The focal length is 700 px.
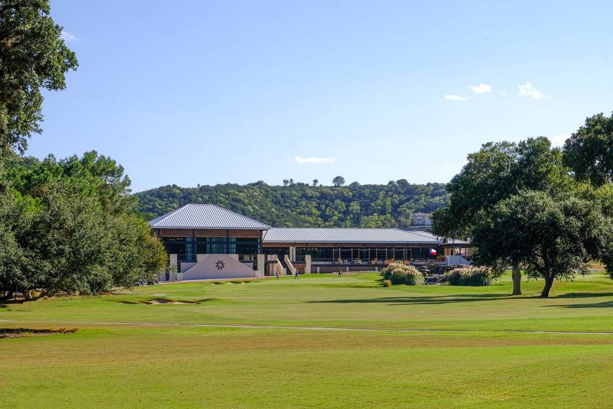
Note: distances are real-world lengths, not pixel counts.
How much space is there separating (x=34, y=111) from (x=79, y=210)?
685 centimetres

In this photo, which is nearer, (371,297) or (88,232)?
(88,232)

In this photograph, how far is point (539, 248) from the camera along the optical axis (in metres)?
53.2

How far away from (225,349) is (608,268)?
4162 cm

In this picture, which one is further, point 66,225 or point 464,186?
point 464,186

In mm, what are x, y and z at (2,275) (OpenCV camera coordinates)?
(-13554, 3172, 31312)

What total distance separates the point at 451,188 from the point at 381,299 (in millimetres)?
12847

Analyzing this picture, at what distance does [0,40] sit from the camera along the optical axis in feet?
88.1

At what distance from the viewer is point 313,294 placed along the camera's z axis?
61.8 m

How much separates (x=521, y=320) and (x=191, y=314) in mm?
19535

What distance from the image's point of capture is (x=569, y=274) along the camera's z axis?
5181cm

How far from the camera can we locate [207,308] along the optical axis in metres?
46.8

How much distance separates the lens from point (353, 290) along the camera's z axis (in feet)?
224

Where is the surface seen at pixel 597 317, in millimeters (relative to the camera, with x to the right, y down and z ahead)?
(12388, 4827, 29938)

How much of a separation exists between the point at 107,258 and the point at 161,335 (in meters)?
8.02

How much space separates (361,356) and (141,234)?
187 ft

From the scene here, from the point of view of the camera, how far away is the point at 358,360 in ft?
61.6

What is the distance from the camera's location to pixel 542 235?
51.6 m

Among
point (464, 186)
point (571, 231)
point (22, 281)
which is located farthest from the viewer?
point (464, 186)

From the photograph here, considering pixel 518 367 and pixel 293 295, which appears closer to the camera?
pixel 518 367

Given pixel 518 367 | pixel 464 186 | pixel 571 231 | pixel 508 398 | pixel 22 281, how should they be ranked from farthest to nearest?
pixel 464 186, pixel 571 231, pixel 22 281, pixel 518 367, pixel 508 398

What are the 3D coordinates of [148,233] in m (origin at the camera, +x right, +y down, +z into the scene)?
(-17.94, 3.30, 79.81)

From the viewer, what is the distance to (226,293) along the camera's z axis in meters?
64.6
